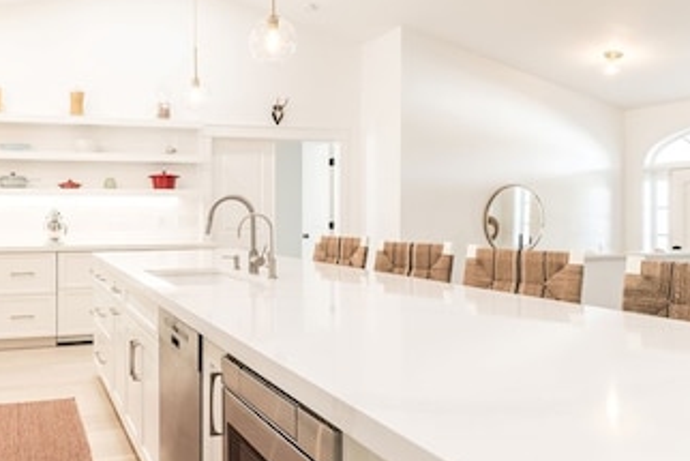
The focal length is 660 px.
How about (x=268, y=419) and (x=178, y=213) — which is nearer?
(x=268, y=419)

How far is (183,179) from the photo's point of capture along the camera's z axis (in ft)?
22.2

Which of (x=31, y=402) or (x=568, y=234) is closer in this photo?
(x=31, y=402)

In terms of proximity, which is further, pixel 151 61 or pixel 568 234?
pixel 568 234

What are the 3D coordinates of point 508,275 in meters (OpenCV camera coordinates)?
(0.66, 0.20, 2.93)

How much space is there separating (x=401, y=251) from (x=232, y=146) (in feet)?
12.2

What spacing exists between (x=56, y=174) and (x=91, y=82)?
0.98 meters

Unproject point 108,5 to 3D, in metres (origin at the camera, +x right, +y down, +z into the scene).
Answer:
(-2.39, -2.25, 6.48)

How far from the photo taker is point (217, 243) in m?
7.07

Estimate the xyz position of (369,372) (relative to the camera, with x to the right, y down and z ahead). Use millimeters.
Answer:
(34, 223, 1045)

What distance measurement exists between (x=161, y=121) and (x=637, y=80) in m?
4.93

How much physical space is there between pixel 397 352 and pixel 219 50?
630 centimetres

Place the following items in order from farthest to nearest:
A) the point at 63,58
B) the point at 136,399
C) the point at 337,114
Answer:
the point at 337,114, the point at 63,58, the point at 136,399

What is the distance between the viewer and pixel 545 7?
20.6 feet

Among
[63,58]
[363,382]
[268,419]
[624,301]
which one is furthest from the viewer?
[63,58]

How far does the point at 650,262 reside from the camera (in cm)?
208

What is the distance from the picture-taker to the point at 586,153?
818 cm

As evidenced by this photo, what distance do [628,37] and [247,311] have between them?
236 inches

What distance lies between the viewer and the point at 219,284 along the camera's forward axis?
2.52 metres

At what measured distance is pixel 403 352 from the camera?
4.00 ft

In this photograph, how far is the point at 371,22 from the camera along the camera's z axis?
7025mm

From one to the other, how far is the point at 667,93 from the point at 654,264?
6507 mm

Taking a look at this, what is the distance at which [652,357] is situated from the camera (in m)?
1.27
